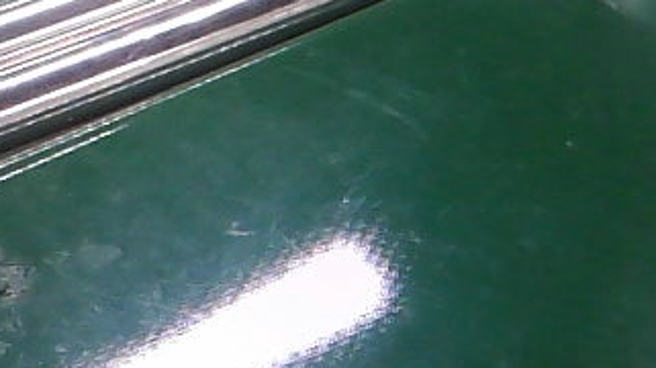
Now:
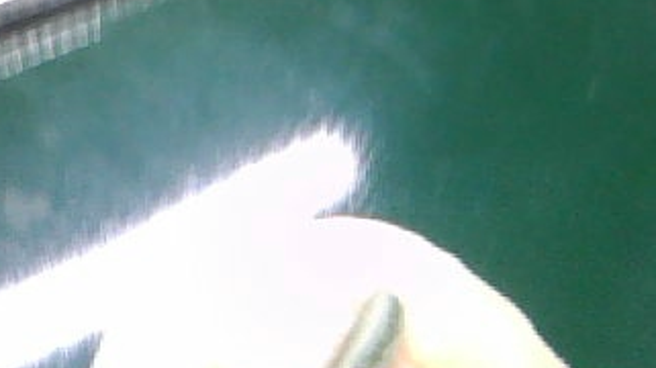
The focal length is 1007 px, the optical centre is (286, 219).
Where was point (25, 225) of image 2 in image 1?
[99, 269]
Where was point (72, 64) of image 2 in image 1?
[131, 141]
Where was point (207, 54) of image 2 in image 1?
[244, 128]
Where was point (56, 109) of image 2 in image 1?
[120, 177]
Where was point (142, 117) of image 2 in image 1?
[192, 180]
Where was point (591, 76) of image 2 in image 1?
[569, 133]
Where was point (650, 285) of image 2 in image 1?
[628, 298]
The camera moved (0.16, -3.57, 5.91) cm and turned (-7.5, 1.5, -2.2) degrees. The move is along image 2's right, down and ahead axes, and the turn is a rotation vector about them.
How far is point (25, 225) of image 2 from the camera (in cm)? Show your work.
Match in image 1: (99, 269)
Lens distortion: small
Without the rotation = (99, 269) rotated by (7.5, -1.5, 2.2) degrees = (72, 129)
Parallax in y = 129 - 225 = -96 px
Pixels from centre = 129 - 219 = -90 px
Depth = (focal length * move down - pixels from centre * move ahead) / parallax = (1007 * (-3.57) - (-90) * 5.91) / (-96) = (-3594.99 - (-531.9)) / (-96) = -3063.09 / (-96) = 31.9 cm
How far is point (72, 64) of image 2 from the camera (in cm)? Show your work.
Match in image 1: (131, 141)
Lens distortion: small
Without the rotation = (131, 141) rotated by (7.5, -1.5, 2.2) degrees = (106, -1)
Parallax in y = -1 - 64 = -65 px
Pixels from centre = -1 - 219 = -220 px
Depth = (focal length * move down - pixels from centre * move ahead) / parallax = (1007 * (-3.57) - (-220) * 5.91) / (-65) = (-3594.99 - (-1300.2)) / (-65) = -2294.79 / (-65) = 35.3 cm
